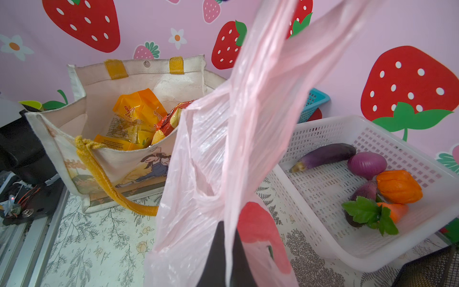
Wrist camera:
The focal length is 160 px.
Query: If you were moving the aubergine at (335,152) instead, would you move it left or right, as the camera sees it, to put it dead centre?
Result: left
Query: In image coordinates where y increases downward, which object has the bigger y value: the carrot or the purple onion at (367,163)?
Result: the carrot
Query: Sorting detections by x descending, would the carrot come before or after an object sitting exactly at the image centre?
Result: before
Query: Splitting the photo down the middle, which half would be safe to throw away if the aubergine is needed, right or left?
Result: left
